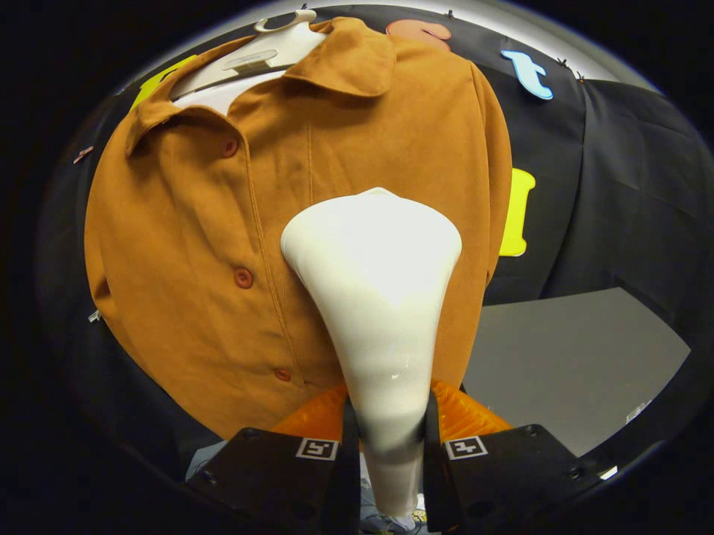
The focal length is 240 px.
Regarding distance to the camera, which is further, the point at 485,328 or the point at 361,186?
the point at 485,328

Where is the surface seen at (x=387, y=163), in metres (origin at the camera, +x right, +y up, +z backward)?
(0.016, 0.071, -0.131)

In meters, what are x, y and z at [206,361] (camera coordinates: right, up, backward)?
(-0.135, -0.089, -0.167)

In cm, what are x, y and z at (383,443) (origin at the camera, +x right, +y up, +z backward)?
(0.8, -9.5, -8.6)

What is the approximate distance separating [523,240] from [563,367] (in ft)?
1.972

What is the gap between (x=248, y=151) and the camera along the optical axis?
0.391 feet

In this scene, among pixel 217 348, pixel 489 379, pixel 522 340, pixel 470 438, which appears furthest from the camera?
pixel 522 340

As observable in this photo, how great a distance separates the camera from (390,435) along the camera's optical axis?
8.6 centimetres

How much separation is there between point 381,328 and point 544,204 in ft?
2.690

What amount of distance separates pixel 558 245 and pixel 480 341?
0.734 metres

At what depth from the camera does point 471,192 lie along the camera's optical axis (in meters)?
0.137

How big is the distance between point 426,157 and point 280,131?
9.1 centimetres

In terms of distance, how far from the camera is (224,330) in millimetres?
157

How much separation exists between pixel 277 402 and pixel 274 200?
0.190m

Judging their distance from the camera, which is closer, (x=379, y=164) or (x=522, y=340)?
(x=379, y=164)

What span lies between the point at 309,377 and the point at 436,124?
0.225 meters

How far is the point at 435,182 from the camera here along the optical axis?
0.135 m

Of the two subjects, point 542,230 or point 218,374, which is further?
point 542,230

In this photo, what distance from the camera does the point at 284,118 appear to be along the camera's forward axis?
115 millimetres

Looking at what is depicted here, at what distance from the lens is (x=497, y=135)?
135 millimetres

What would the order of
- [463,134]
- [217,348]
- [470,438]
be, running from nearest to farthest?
[470,438], [463,134], [217,348]

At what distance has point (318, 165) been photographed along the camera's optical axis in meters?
0.129

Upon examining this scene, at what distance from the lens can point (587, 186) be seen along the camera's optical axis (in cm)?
51.3
